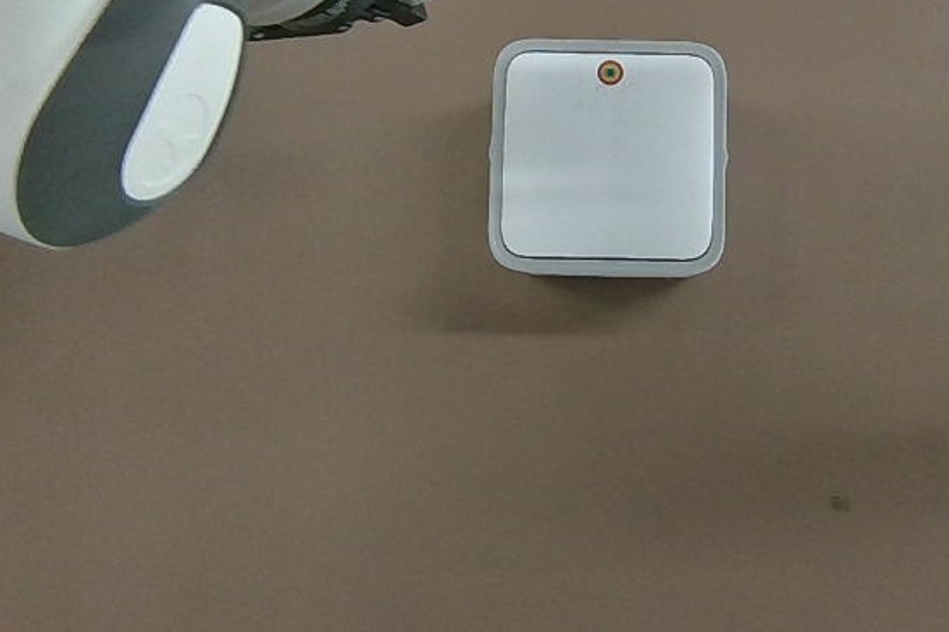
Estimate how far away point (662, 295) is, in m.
0.870
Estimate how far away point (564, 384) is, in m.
0.859
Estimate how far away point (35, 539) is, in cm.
83.0
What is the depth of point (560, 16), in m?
0.895
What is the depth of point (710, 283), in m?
0.874
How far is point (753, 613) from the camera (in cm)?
84.5
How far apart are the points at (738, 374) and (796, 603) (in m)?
0.167
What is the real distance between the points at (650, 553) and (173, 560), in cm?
34.0
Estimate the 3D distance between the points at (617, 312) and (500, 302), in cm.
8.6
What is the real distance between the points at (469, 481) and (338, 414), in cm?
10.7
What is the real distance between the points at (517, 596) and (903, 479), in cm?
28.9
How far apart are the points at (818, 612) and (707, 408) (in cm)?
16.4
